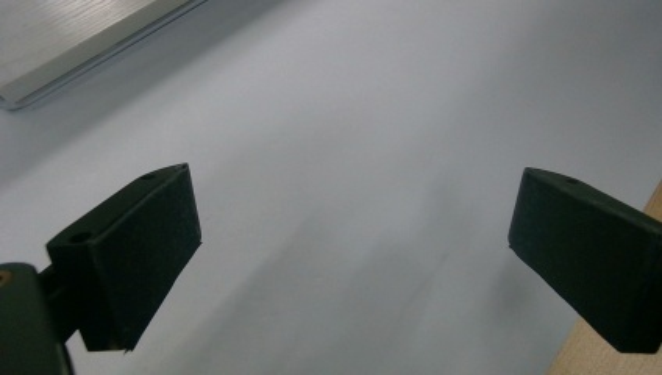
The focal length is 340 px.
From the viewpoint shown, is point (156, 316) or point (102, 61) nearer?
point (156, 316)

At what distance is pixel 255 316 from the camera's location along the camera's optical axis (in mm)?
119

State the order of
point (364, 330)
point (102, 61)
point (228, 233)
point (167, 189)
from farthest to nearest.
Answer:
point (102, 61)
point (228, 233)
point (364, 330)
point (167, 189)

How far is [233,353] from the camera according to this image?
114 mm

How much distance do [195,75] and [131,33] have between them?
49mm

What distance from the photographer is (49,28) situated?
0.604 feet

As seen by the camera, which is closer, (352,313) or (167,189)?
(167,189)

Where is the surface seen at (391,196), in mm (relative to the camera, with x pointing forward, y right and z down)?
(140, 25, 3)

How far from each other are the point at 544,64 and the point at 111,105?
0.224 meters

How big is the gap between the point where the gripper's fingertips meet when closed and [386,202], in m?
0.030

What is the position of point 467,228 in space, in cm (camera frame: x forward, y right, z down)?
(13.1, 5.3, 1.6)

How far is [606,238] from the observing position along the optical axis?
0.221ft

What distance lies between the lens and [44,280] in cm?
6.0

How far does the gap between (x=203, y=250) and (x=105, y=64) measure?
0.440 feet

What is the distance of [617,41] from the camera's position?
178 millimetres

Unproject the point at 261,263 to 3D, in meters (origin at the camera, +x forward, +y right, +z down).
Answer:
(0.129, -0.026, 0.029)

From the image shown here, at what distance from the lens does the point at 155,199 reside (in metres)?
0.076

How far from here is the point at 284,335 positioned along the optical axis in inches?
4.55

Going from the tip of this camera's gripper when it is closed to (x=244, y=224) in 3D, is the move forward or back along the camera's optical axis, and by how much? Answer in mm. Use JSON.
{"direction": "forward", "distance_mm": 26}

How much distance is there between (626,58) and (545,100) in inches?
2.17

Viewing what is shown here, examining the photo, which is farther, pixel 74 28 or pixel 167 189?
pixel 74 28

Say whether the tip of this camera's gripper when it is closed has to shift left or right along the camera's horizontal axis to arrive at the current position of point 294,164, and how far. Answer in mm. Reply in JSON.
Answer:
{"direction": "left", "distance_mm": 26}

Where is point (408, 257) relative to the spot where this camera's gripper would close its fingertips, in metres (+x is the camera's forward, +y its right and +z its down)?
(0.016, 0.019, 0.024)

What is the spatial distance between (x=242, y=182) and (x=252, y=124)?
0.106 ft

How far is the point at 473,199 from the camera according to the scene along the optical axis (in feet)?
0.451

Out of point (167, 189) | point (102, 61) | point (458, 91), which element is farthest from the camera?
point (102, 61)

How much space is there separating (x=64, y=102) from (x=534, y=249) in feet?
0.727
